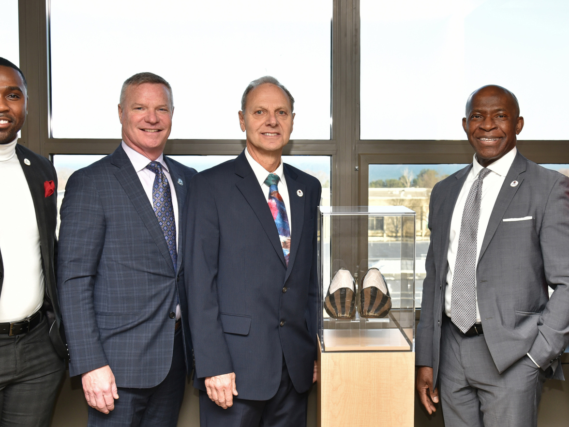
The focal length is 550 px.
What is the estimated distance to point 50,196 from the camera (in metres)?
2.20

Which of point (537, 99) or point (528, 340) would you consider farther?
point (537, 99)

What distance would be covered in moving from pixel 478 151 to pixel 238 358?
1.22 m

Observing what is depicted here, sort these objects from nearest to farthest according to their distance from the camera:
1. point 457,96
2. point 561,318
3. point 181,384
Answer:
1. point 561,318
2. point 181,384
3. point 457,96

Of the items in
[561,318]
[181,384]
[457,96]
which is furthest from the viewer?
[457,96]

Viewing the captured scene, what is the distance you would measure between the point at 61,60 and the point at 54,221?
1086 millimetres

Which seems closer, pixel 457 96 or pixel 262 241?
pixel 262 241

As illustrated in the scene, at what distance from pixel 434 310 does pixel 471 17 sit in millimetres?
1617

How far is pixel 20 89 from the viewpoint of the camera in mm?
2115

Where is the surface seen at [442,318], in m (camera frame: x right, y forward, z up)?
(0.64, 2.17, -0.42)

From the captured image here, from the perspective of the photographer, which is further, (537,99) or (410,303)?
(537,99)

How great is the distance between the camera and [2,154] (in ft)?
6.91

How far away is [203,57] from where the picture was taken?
9.49 ft

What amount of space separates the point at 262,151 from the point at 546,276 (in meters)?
1.18

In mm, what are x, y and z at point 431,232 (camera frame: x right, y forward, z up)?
(628, 2312, -80)

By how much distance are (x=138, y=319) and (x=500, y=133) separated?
1537 millimetres

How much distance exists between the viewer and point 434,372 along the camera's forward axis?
7.13ft

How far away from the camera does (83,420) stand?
245 centimetres

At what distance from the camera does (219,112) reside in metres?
2.90

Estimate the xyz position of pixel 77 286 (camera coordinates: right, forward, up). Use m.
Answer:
(-0.75, 2.03, -0.27)

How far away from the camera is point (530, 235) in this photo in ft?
6.53

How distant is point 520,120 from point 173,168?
1.42m

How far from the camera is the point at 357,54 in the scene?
9.38ft
